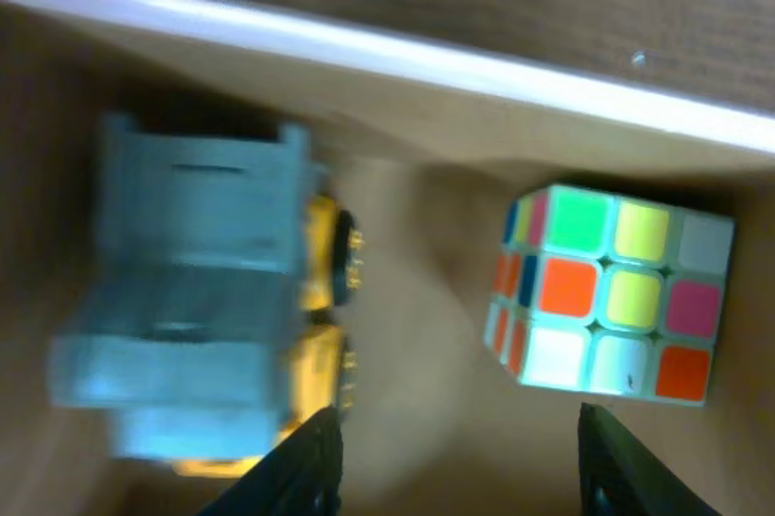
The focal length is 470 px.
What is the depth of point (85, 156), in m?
0.117
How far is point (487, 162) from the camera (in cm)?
15.6
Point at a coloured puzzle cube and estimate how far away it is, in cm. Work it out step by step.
Location: (614, 262)
Opposite edges: (591, 391), (625, 196)
Size in the image = √((625 − 591)² + (391 − 196)²) = 198 px
Actual size ≈ 5.6 cm
Distance from the camera = focal length × actual size / size in the image = 470 × 5.6 / 198 = 13.3 cm
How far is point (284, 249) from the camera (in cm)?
11.7
